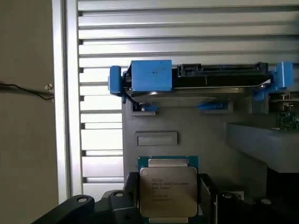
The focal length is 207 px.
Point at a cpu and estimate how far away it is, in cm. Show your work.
Position in the image: (167, 190)
Edge pixels: (167, 156), (167, 223)
Span in the image = 223 - 156 = 67 px
Real span ≈ 4.3 cm
Distance from the camera = focal length * real span / span in the image = 207 * 4.3 / 67 = 13.3 cm
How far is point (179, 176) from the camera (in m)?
0.14
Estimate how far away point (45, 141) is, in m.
1.11
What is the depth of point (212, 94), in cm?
15.6
